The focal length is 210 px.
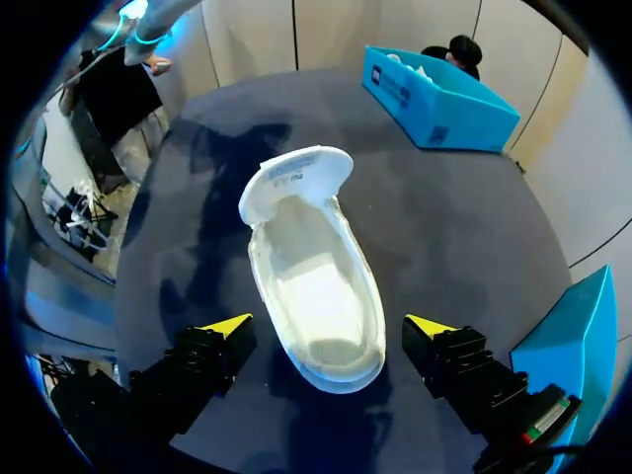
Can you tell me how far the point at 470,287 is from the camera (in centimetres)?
24.0

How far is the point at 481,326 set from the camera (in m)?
0.215

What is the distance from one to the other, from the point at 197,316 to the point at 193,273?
63mm

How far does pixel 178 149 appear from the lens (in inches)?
15.11

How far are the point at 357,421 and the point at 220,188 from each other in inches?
15.69

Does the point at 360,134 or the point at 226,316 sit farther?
the point at 360,134

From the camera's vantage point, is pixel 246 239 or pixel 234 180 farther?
pixel 234 180

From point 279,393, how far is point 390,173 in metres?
0.360

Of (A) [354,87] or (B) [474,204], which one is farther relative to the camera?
(A) [354,87]

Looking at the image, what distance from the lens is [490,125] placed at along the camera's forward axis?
0.304 meters

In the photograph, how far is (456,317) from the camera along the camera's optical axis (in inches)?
8.79

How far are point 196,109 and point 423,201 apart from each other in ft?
2.447

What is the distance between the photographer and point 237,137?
0.382m

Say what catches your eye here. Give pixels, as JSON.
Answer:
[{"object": "shoe", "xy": [314, 292]}]

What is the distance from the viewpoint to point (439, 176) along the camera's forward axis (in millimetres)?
331

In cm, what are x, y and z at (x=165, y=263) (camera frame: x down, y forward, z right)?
(3.2, 25.4, -26.0)

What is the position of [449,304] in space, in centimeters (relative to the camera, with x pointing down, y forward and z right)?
(8.1, 23.1, 15.7)

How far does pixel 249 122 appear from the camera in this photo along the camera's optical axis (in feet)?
1.343
